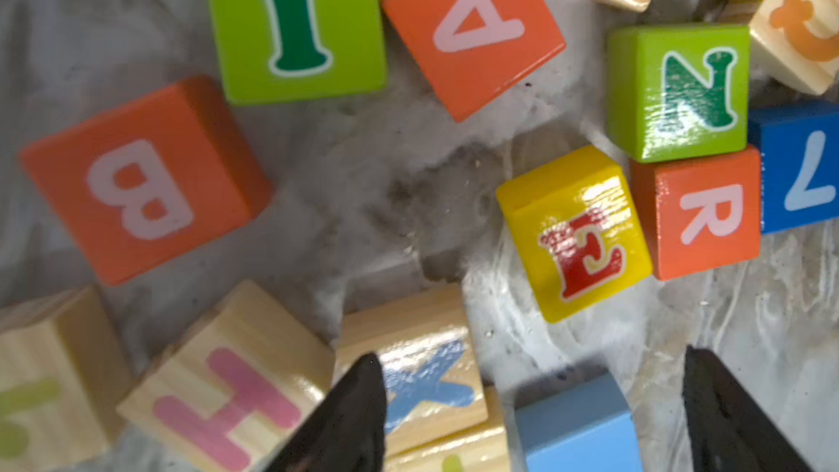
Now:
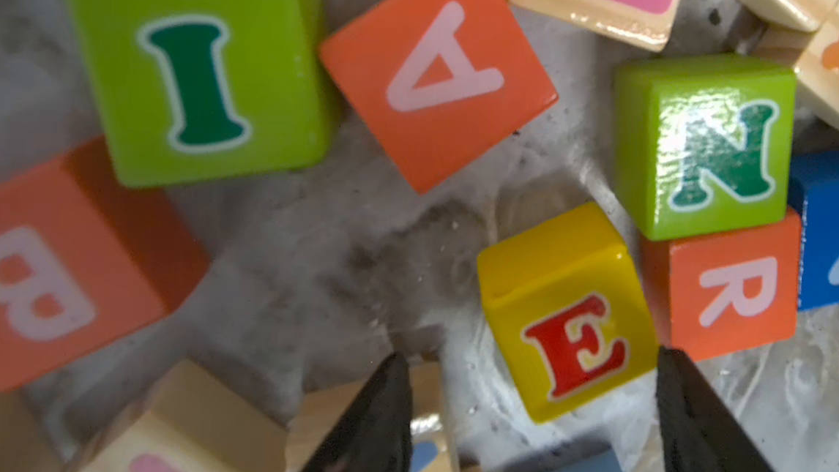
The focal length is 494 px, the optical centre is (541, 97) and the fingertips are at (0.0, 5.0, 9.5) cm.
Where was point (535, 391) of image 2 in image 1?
[549, 292]
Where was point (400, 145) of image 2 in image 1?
[443, 80]
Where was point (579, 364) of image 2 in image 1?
[584, 268]
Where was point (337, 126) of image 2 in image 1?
[389, 70]
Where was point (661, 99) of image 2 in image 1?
[646, 45]
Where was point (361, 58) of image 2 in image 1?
[414, 9]
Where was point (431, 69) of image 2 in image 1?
[469, 18]
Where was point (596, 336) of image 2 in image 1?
[598, 244]
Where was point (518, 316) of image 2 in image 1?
[535, 224]
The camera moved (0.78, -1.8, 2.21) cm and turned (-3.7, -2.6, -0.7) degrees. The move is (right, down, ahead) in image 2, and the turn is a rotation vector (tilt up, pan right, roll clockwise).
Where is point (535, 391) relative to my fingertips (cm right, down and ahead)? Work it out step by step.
In image 1: (549, 292)
Lens distortion: small
With the camera's turn undone = (549, 292) rotated by (3.7, 2.6, 0.7) degrees = (569, 256)
Disparity in y = 256 - 391 = -135 px
Pixels from centre = 256 - 97 = 159 px
Depth = (focal length × move down - pixels from centre × move ahead) / disparity = (494 × (-1.8) - 159 × 2.21) / (-135) = (-889.2 - 351.39) / (-135) = -1240.59 / (-135) = 9.2 cm
Right of the camera ≈ -0.1 cm
Down from the camera ≈ 5.1 cm
From the fingertips = (right, down, depth) - fingertips = (-0.1, 5.1, 9.2) - (0.0, 5.0, 9.5) = (-0.1, 0.1, -0.3) cm
Between the fingers? yes
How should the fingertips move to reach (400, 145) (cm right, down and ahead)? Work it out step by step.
In image 1: (443, 80)
Lens distortion: small
With the camera's turn undone = (443, 80) rotated by (3.7, 2.6, 0.7) degrees = (466, 47)
Disparity in y = 47 - 145 = -98 px
Pixels from centre = 47 - 97 = -50 px
Depth = (focal length × move down - pixels from centre × move ahead) / disparity = (494 × (-1.8) - (-50) × 2.21) / (-98) = (-889.2 - (-110.5)) / (-98) = -778.7 / (-98) = 7.9 cm
Right of the camera = (x - centre x) × depth / focal length = (400 - 541) × 7.9 / 494 = -2.3 cm
Down from the camera = (y - centre y) × depth / focal length = (145 - 97) × 7.9 / 494 = 0.8 cm
From the fingertips = (right, down, depth) - fingertips = (-2.3, 0.8, 7.9) - (0.0, 5.0, 9.5) = (-2.3, -4.2, -1.6) cm
Between the fingers? no
